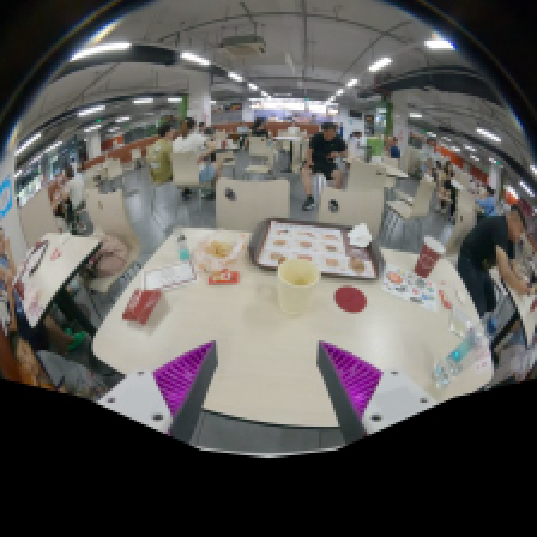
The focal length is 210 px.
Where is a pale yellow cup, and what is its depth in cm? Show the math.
Pixel: (298, 279)
Edges: (299, 260), (299, 312)
Size in the image = 312 - 260 = 52 px
Real size ≈ 12.0 cm
Distance from the camera = focal length · real size / size in the image = 210 · 12.0 / 52 = 48.5 cm
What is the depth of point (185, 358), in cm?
11.1
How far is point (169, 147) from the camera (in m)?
2.013
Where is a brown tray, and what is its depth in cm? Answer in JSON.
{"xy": [255, 245], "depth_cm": 64.8}
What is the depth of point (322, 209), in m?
0.874
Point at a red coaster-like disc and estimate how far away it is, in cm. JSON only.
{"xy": [348, 298], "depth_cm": 52.2}
